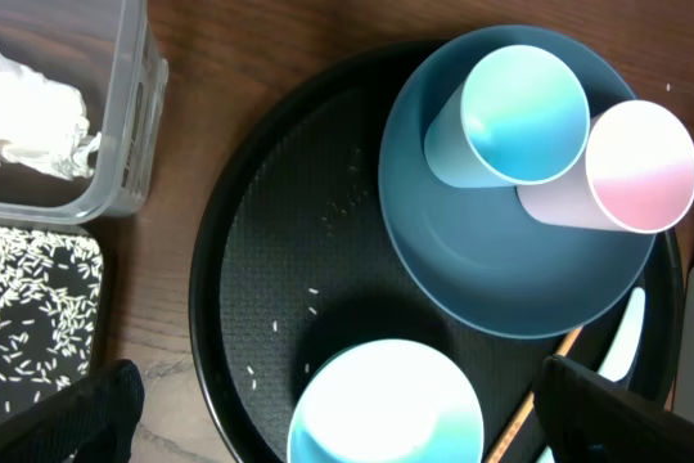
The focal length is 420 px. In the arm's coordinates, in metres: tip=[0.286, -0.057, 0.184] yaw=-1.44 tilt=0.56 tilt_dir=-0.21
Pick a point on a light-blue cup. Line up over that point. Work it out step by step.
Light-blue cup: at (507, 135)
Where the gripper would land: (281, 300)
Error right in the picture ≈ 0.143 m
Error up in the picture ≈ 0.109 m
Picture right, in the arm's axes = (cos(yaw), sin(yaw)) = (cos(-1.44), sin(-1.44)) = (0.130, -0.991)
Picture up, in the arm's axes = (-sin(yaw), cos(yaw)) = (0.991, 0.130)
Move = error right * picture right + error up * picture up = 0.143 * (0.130, -0.991) + 0.109 * (0.991, 0.130) = (0.127, -0.128) m
New position = tip + move = (0.286, -0.057) + (0.127, -0.128) = (0.413, -0.185) m
Length of the move = sqrt(0.127^2 + (-0.128)^2) = 0.180 m
Lined up before the move (within 0.02 m)? 0.180 >= 0.02, so no
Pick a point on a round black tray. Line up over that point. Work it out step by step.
Round black tray: at (292, 239)
Where the gripper would land: (281, 300)
Error right in the picture ≈ 0.006 m
Error up in the picture ≈ 0.041 m
Picture right, in the arm's axes = (cos(yaw), sin(yaw)) = (cos(-1.44), sin(-1.44)) = (0.130, -0.991)
Picture up, in the arm's axes = (-sin(yaw), cos(yaw)) = (0.991, 0.130)
Move = error right * picture right + error up * picture up = 0.006 * (0.130, -0.991) + 0.041 * (0.991, 0.130) = (0.041, -0.001) m
New position = tip + move = (0.286, -0.057) + (0.041, -0.001) = (0.327, -0.058) m
Length of the move = sqrt(0.041^2 + (-0.001)^2) = 0.041 m
Lined up before the move (within 0.02 m)? 0.041 >= 0.02, so no
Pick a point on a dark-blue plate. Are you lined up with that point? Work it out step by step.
Dark-blue plate: at (526, 277)
Where the gripper would land: (281, 300)
Error right in the picture ≈ 0.175 m
Error up in the picture ≈ 0.015 m
Picture right, in the arm's axes = (cos(yaw), sin(yaw)) = (cos(-1.44), sin(-1.44)) = (0.130, -0.991)
Picture up, in the arm's axes = (-sin(yaw), cos(yaw)) = (0.991, 0.130)
Move = error right * picture right + error up * picture up = 0.175 * (0.130, -0.991) + 0.015 * (0.991, 0.130) = (0.038, -0.171) m
New position = tip + move = (0.286, -0.057) + (0.038, -0.171) = (0.324, -0.228) m
Length of the move = sqrt(0.038^2 + (-0.171)^2) = 0.175 m
Lined up (within 0.02 m)? 0.175 >= 0.02, so no
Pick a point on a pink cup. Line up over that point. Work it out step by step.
Pink cup: at (626, 190)
Where the gripper would land: (281, 300)
Error right in the picture ≈ 0.196 m
Error up in the picture ≈ 0.068 m
Picture right, in the arm's axes = (cos(yaw), sin(yaw)) = (cos(-1.44), sin(-1.44)) = (0.130, -0.991)
Picture up, in the arm's axes = (-sin(yaw), cos(yaw)) = (0.991, 0.130)
Move = error right * picture right + error up * picture up = 0.196 * (0.130, -0.991) + 0.068 * (0.991, 0.130) = (0.093, -0.185) m
New position = tip + move = (0.286, -0.057) + (0.093, -0.185) = (0.379, -0.242) m
Length of the move = sqrt(0.093^2 + (-0.185)^2) = 0.207 m
Lined up before the move (within 0.02 m)? 0.207 >= 0.02, so no
